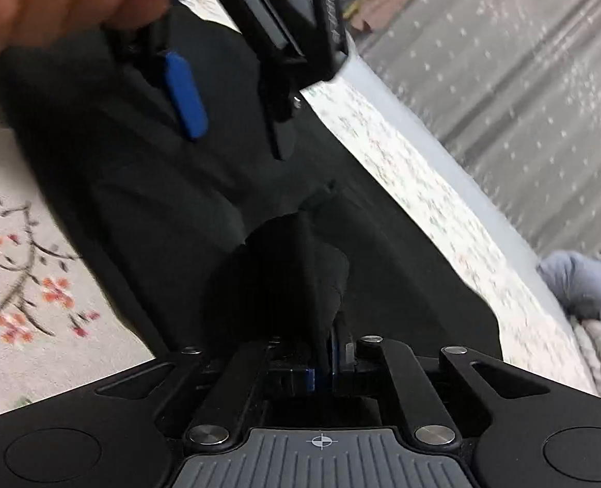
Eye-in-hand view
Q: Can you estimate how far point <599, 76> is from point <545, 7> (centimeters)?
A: Approximately 55.1 cm.
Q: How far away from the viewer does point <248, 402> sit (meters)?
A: It's 0.068 m away.
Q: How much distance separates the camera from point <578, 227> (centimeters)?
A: Looks like 195.0 cm.
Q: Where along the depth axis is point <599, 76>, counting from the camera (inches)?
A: The depth is 65.3 in.
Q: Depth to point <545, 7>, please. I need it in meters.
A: 1.691 m.
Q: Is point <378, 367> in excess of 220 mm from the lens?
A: No
